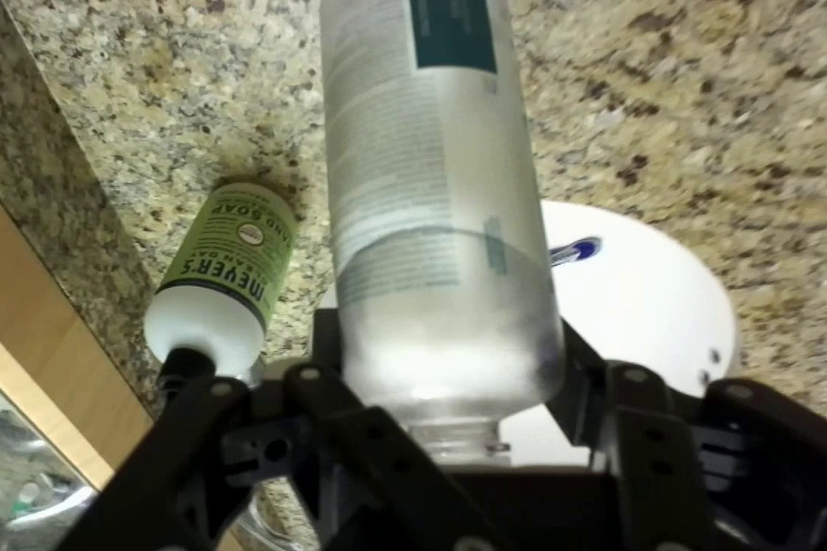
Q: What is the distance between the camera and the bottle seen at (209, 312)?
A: approximately 0.290 meters
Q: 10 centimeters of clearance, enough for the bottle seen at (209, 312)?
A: yes
